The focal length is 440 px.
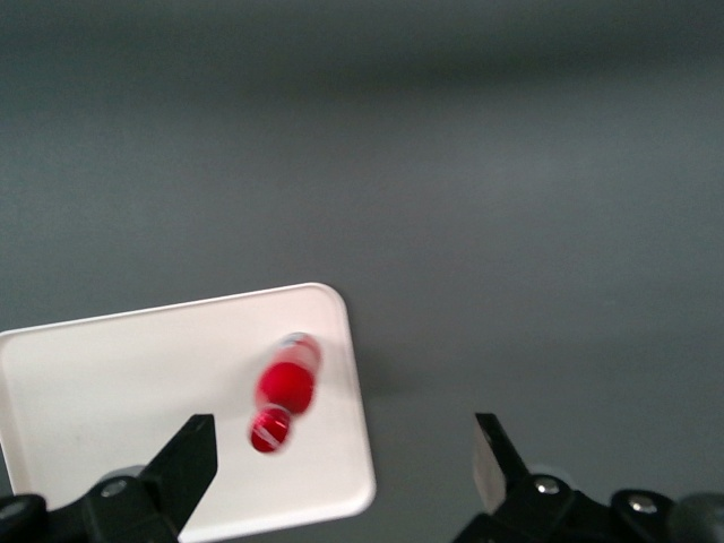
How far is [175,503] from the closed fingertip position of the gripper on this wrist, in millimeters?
59

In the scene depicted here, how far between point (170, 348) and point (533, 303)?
395 mm

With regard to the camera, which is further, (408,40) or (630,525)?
(408,40)

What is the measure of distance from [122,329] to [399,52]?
0.407 metres

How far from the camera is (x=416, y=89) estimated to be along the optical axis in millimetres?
451

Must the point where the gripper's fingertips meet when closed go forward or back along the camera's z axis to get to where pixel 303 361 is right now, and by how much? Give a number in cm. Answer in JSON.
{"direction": "forward", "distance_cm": 22.0}

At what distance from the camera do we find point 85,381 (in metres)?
0.455

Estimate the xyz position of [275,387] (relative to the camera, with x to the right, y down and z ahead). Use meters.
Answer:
(-0.069, 0.087, 0.329)

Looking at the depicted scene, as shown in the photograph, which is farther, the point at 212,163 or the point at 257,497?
the point at 257,497

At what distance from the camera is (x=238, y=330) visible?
461 millimetres

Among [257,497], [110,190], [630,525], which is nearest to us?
[630,525]

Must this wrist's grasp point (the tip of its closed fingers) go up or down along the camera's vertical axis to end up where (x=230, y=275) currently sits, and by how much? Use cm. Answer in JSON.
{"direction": "up", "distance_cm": 5.0}

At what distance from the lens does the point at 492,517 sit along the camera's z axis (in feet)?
0.265

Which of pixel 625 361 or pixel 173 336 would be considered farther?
pixel 625 361

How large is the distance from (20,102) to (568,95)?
0.558m

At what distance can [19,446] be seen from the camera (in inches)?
17.94

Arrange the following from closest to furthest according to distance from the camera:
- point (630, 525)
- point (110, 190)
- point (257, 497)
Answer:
1. point (630, 525)
2. point (110, 190)
3. point (257, 497)

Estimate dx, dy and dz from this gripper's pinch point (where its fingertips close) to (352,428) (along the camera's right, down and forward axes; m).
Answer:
(-0.007, 0.118, 0.324)

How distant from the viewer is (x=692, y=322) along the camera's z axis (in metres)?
0.496

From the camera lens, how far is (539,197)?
470 mm

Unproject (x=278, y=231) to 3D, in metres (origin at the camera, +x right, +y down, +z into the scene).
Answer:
(-0.092, -0.043, 0.455)

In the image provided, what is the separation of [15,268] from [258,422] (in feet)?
1.108

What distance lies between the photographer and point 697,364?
1.645 feet

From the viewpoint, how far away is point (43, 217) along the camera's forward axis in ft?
1.435

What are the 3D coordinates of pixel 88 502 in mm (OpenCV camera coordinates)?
(-61, 50, 94)

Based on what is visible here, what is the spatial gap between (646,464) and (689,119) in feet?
1.303

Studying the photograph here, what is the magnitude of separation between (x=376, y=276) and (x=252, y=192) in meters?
0.155
